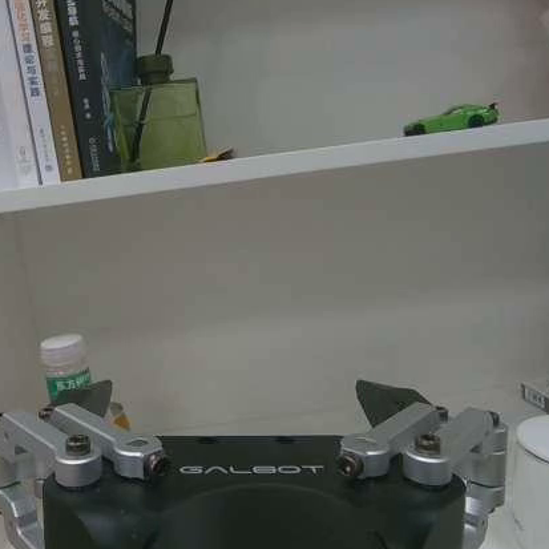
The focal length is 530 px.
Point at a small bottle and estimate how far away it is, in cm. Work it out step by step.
Pixel: (65, 350)
Endpoints: (46, 370), (86, 362)
Span in pixels = sqrt((86 - 46)^2 + (370 - 362)^2) = 41 px
Real span ≈ 3.7 cm
Depth = focal length * real span / span in pixels = 530 * 3.7 / 41 = 47.8 cm
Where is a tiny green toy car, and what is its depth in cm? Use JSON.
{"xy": [467, 116], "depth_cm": 47.2}
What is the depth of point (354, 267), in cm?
68.7
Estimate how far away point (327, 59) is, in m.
0.641
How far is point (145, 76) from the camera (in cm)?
52.8
